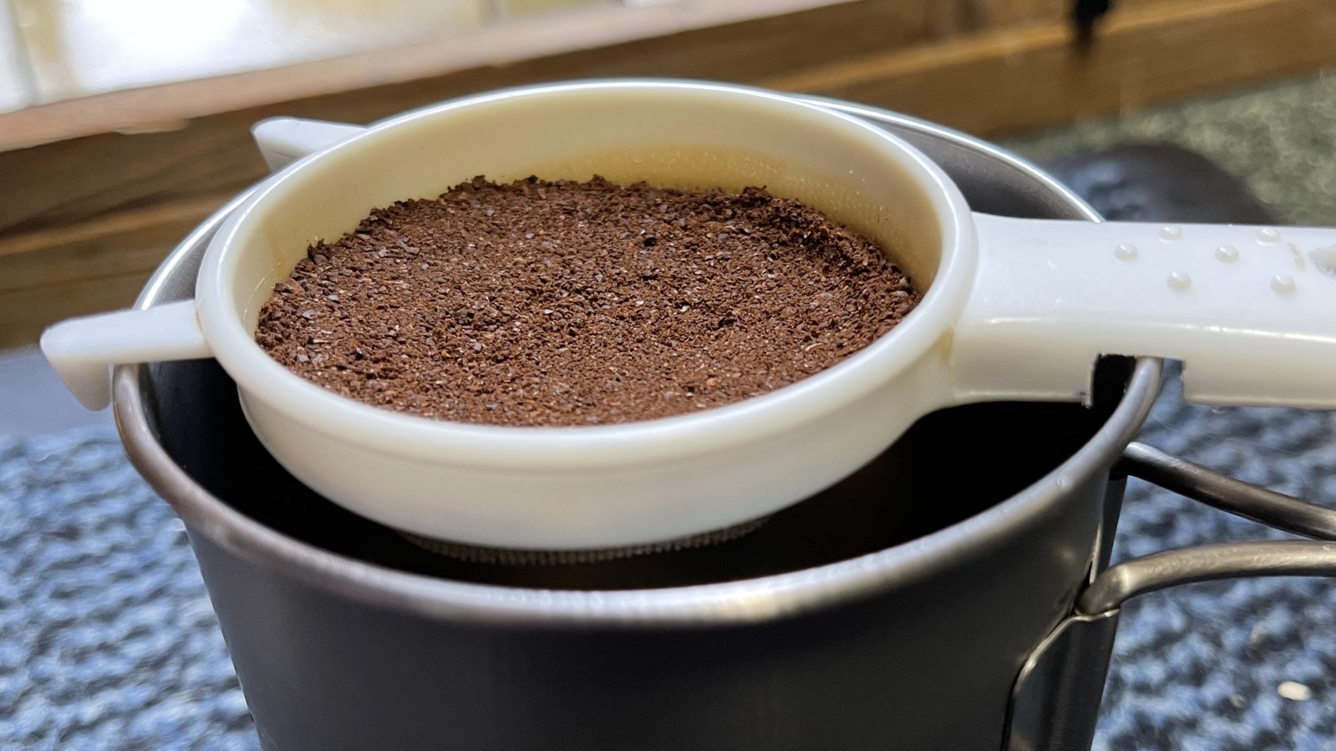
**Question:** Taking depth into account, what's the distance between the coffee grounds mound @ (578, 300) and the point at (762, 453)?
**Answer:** ~37 mm

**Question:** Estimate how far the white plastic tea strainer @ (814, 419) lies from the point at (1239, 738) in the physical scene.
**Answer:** ~102 mm

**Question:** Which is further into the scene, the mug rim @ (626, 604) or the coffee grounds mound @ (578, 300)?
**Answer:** the coffee grounds mound

